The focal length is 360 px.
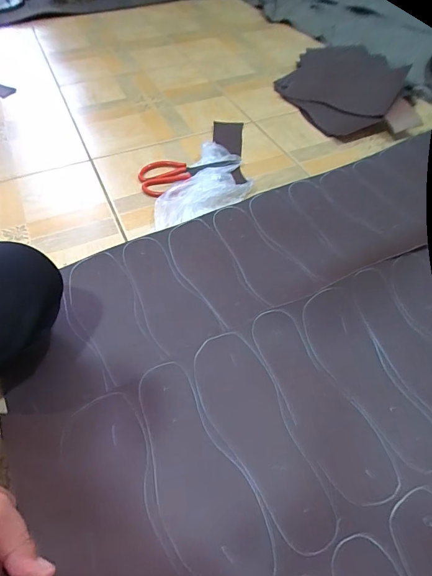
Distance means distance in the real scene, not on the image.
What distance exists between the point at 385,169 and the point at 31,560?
806 mm

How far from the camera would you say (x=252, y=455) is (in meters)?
0.380

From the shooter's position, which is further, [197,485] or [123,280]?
[123,280]

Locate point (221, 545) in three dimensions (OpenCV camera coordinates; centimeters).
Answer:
(0.5, 23.4, 32.5)

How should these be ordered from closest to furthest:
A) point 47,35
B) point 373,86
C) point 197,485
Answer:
point 197,485
point 373,86
point 47,35

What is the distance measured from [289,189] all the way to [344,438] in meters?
0.449

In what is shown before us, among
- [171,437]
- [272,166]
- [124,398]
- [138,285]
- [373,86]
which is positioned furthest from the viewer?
[373,86]

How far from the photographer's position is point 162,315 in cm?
52.3

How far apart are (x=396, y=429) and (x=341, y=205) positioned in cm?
40.8

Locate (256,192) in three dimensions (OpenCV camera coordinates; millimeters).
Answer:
(76, -182, 683)

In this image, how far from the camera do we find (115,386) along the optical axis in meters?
0.462

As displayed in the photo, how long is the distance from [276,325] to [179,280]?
0.168 metres

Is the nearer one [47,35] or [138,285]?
[138,285]

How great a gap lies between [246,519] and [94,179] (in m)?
0.657

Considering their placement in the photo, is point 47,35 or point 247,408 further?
point 47,35

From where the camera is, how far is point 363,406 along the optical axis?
0.438 m

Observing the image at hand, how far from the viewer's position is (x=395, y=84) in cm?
81.3

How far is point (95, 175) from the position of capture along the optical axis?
735 mm

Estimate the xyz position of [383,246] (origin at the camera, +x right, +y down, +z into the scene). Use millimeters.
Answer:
(271, -68, 578)

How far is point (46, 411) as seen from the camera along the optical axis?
0.431 m

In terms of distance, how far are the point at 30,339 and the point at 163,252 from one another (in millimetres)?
244

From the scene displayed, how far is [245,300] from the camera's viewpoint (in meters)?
0.540

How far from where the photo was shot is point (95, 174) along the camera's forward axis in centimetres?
73.8
